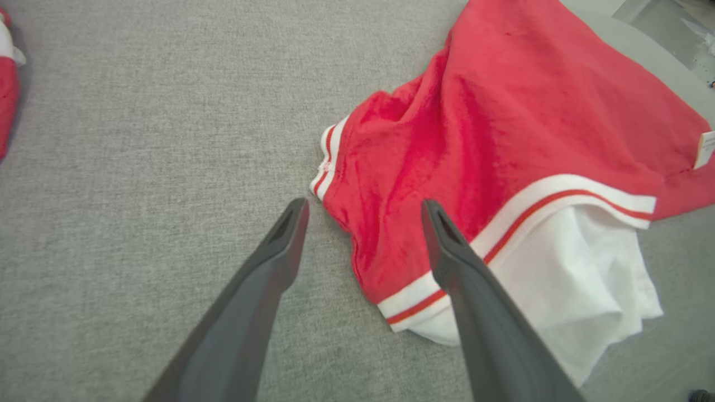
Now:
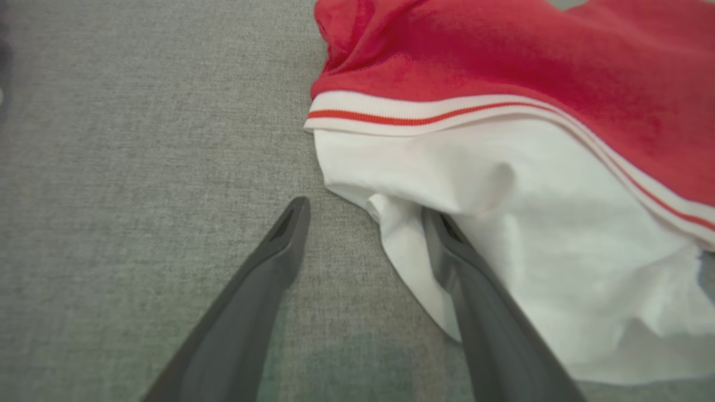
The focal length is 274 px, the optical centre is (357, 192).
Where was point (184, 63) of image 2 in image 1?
[162, 34]
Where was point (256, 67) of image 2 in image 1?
[215, 36]
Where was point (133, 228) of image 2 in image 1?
[146, 130]
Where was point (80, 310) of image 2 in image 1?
[119, 174]
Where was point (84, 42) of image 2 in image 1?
[79, 21]
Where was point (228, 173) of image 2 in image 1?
[205, 99]
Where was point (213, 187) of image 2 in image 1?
[196, 107]
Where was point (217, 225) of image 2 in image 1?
[202, 127]
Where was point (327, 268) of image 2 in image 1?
[274, 147]
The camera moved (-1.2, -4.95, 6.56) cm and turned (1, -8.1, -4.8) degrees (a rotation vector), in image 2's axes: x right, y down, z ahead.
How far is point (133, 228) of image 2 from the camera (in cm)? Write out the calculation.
Match in image 1: (146, 130)
Lens distortion: small
With the camera's turn undone = (146, 130) rotated by (-1, 8.1, 4.8) degrees = (208, 126)
Shift in y = 126 − 228 = -102 px
Pixels from centre = 126 − 192 = -66 px
Depth = (focal length × move down − pixels from centre × move ahead) / shift = (274 × (-4.95) − (-66) × 6.56) / (-102) = (-1356.3 − (-432.96)) / (-102) = -923.34 / (-102) = 9.1 cm
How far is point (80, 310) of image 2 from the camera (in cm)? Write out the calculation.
Match in image 1: (119, 174)
Lens distortion: too large to triangulate
Depth by eye ≈ 7.5 cm
